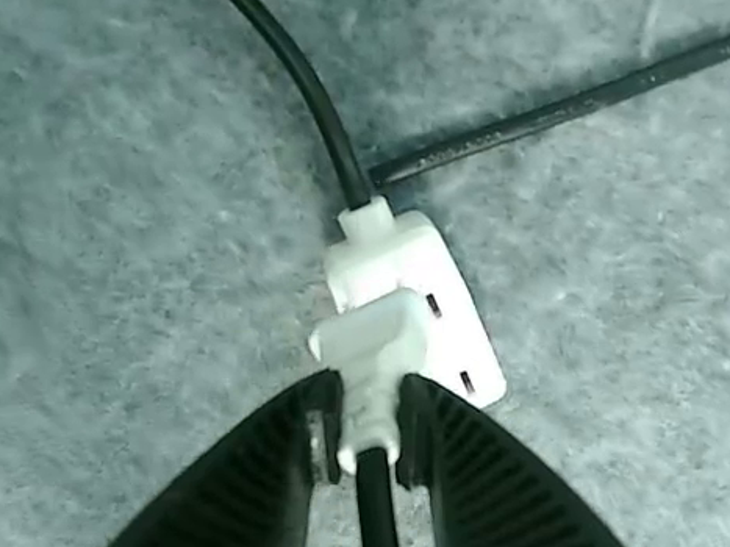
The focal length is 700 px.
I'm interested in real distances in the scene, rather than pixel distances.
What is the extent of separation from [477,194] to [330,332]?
5.2 cm

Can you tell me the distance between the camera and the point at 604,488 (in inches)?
7.66

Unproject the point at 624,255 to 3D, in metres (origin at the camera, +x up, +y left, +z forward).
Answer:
(0.004, -0.065, 0.172)

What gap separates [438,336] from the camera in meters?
0.15

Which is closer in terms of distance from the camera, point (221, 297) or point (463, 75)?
point (463, 75)

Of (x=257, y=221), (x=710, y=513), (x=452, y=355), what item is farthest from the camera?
(x=710, y=513)

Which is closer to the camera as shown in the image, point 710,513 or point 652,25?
point 652,25

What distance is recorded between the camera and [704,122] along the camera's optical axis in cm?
16.0

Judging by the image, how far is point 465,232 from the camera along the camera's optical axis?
0.17 metres

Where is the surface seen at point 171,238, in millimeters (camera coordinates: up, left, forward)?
(9, 47, 176)

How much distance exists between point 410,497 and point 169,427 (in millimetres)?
68

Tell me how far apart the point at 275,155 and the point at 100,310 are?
6.1 centimetres

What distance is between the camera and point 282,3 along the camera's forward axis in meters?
0.16

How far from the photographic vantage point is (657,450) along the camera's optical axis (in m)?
0.19

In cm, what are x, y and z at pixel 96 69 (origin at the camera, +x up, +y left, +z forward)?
(4.6, 6.0, 16.3)

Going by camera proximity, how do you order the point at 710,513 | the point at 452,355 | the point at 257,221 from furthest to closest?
the point at 710,513, the point at 257,221, the point at 452,355

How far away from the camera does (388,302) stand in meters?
0.14

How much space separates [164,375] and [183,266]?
0.102 ft

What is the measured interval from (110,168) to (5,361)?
0.197 feet

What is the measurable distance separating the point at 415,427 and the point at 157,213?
9.2 centimetres

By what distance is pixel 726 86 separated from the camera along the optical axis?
0.16m

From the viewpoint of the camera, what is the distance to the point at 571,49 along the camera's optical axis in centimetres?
15.6

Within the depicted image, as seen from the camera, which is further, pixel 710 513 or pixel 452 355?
pixel 710 513
